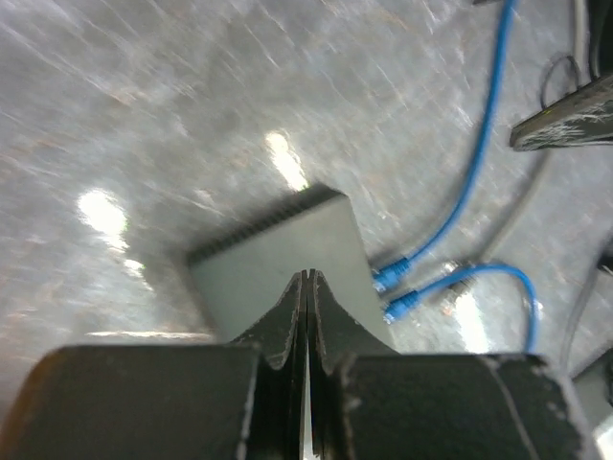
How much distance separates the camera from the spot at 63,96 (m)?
0.178 m

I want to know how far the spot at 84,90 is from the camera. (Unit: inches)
7.1 in

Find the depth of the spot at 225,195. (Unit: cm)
22.0 cm

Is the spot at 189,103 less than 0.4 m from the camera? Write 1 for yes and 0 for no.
1

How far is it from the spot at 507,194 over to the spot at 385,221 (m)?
0.116 m

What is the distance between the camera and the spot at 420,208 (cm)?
27.5 cm

